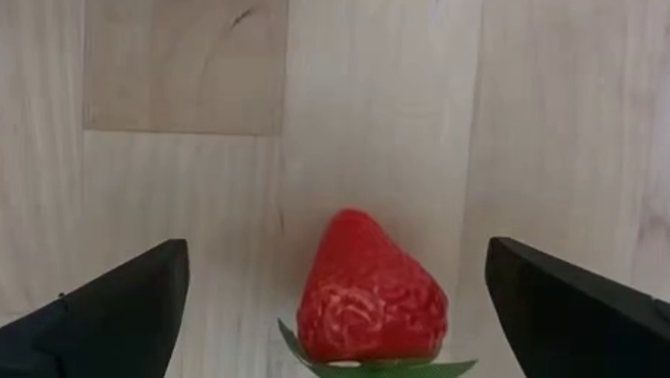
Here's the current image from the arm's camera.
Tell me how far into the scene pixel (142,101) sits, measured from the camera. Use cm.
Approx. 11.2 centimeters.
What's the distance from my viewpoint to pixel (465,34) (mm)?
Approx. 123 millimeters.
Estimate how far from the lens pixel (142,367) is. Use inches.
Approx. 3.1 inches.
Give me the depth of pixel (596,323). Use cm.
Approx. 7.6 centimeters.
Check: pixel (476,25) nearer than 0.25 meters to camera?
Yes.
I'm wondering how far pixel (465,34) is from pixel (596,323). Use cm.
Approx. 7.6 centimeters.
